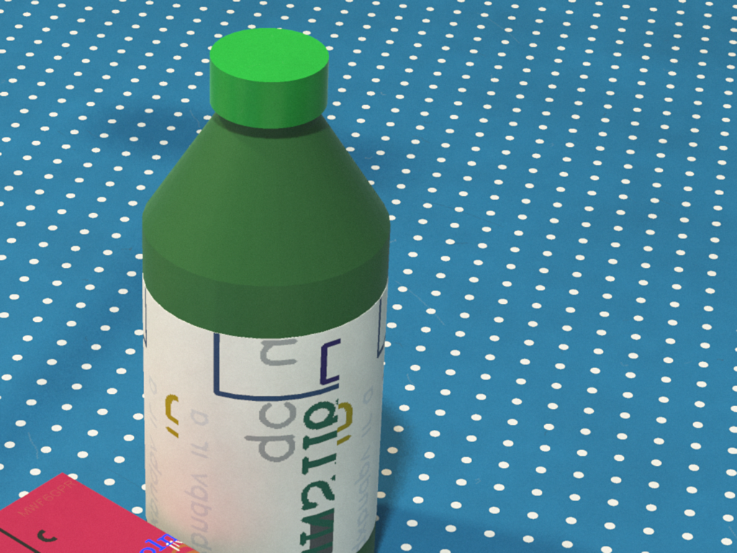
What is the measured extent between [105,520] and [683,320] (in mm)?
234

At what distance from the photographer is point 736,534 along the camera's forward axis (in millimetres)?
697

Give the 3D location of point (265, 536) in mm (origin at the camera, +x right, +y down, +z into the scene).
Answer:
(-28, 70, 638)

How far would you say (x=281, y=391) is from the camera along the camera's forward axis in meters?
0.61

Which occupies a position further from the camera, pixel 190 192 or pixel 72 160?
pixel 72 160

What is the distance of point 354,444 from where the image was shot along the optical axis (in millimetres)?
637

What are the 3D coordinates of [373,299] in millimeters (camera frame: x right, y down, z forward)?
(1, 6, 619)

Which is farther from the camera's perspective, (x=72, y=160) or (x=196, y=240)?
(x=72, y=160)

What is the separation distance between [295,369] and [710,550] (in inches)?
6.01

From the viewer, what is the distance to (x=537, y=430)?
738 millimetres

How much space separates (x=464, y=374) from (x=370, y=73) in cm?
21.0

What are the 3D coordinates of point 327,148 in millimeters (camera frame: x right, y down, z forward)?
(-11, -32, 604)

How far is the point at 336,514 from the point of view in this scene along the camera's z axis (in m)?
0.64

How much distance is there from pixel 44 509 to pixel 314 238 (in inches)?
4.66

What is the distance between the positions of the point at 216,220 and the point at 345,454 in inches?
3.10

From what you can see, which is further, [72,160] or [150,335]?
[72,160]

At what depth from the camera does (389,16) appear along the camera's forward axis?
3.217ft

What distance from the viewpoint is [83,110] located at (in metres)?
0.90

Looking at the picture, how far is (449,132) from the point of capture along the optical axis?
898 millimetres

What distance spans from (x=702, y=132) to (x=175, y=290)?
1.156ft

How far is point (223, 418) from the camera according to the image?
0.62 meters
